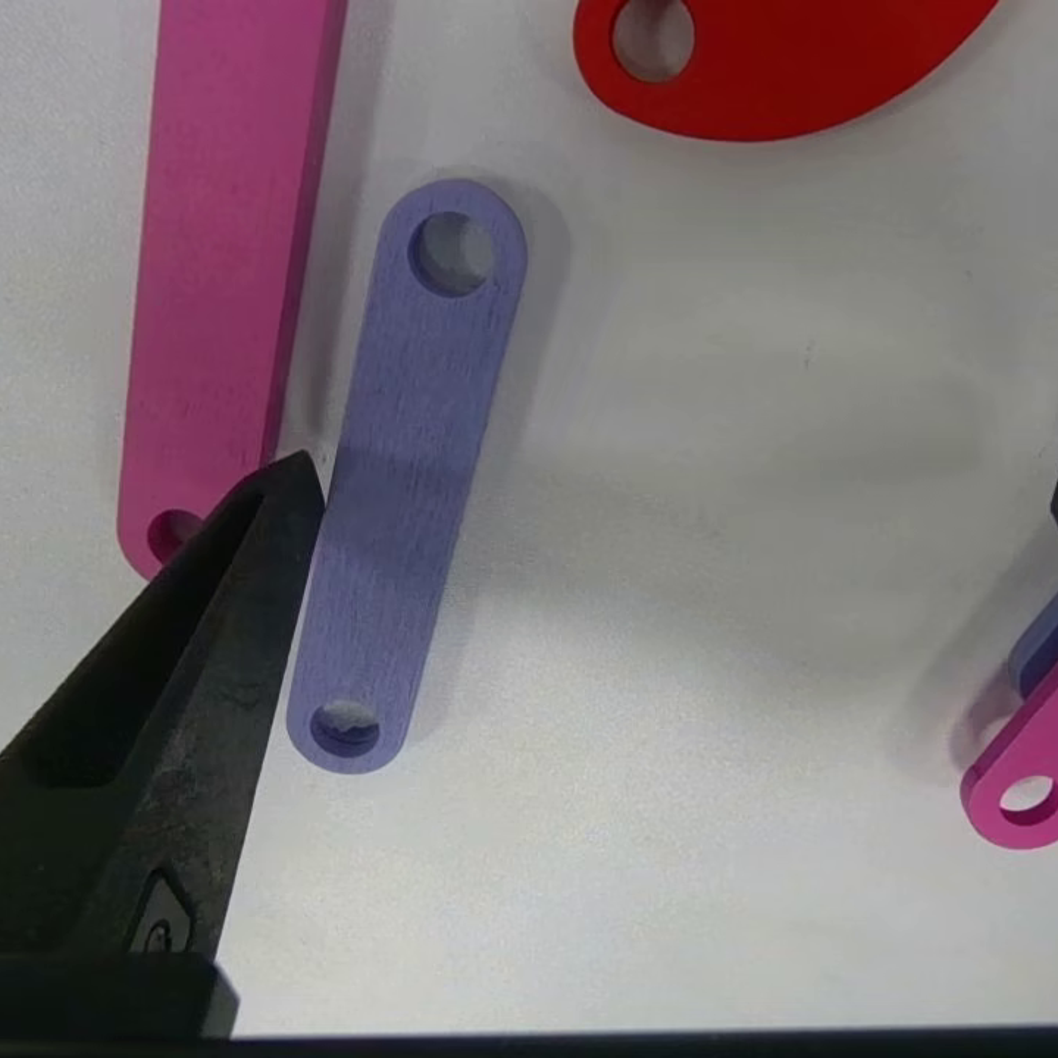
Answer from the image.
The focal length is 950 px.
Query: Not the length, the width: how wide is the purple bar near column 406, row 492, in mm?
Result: 18 mm
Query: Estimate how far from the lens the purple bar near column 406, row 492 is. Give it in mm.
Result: 129 mm
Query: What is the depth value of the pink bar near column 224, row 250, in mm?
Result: 113 mm
